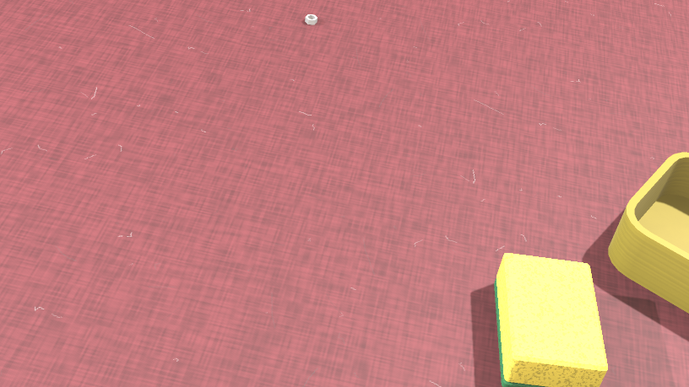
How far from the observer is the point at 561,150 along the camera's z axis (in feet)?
2.56

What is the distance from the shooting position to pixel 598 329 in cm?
59.9

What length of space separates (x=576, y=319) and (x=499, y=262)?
0.09m

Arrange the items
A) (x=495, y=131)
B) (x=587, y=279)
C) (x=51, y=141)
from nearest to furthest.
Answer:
(x=587, y=279), (x=51, y=141), (x=495, y=131)

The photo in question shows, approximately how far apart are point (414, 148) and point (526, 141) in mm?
97

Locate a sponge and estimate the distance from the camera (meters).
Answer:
[548, 327], 0.595 meters

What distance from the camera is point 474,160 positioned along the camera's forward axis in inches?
29.84

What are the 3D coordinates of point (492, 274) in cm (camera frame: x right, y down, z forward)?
(10.3, 5.6, 66.7)

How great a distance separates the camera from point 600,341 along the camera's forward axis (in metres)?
0.59

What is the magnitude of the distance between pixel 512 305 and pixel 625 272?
12.1cm

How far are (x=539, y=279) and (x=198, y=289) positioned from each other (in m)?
0.22

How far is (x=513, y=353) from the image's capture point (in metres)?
0.58

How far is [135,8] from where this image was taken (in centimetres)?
85.8

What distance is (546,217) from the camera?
0.72m

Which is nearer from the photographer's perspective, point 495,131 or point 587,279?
point 587,279

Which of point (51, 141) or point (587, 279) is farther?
point (51, 141)

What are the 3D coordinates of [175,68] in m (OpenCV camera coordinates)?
(-0.140, -0.103, 0.799)

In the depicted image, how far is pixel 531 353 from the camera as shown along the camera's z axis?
57.7 cm
